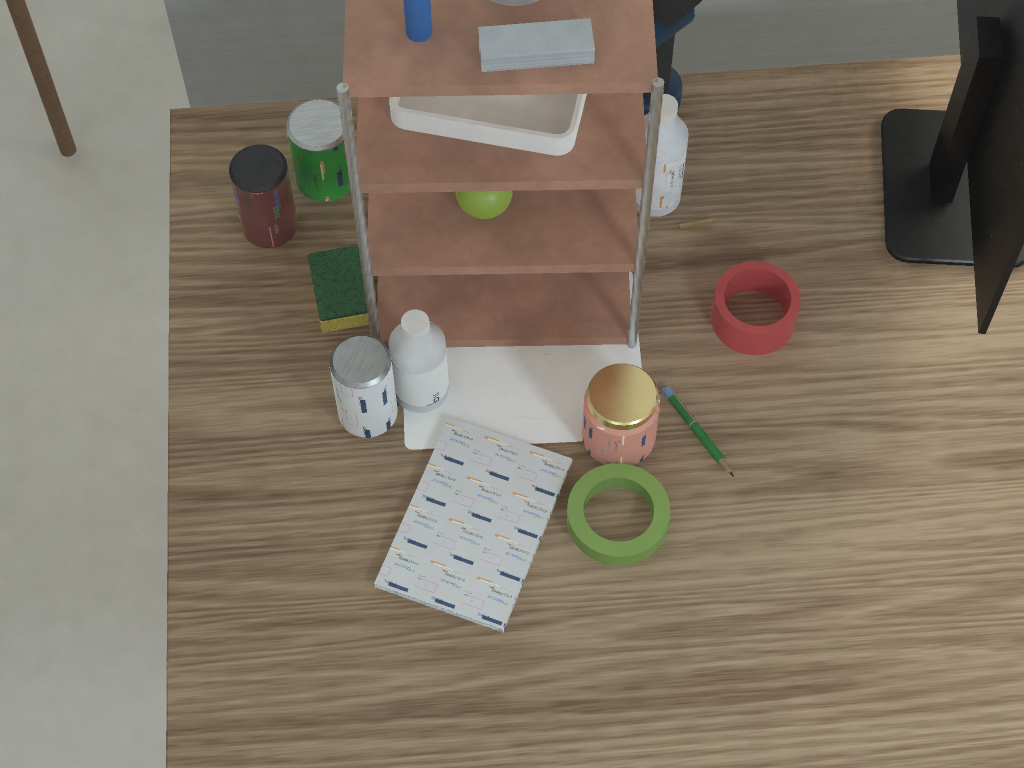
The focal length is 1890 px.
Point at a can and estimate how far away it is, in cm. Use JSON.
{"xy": [263, 195], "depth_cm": 212.5}
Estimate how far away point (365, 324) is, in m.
2.168
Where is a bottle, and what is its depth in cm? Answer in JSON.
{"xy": [419, 363], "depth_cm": 202.3}
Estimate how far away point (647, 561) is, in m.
2.027
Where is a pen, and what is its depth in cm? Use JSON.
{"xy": [696, 428], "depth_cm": 209.3}
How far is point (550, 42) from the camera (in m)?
1.733
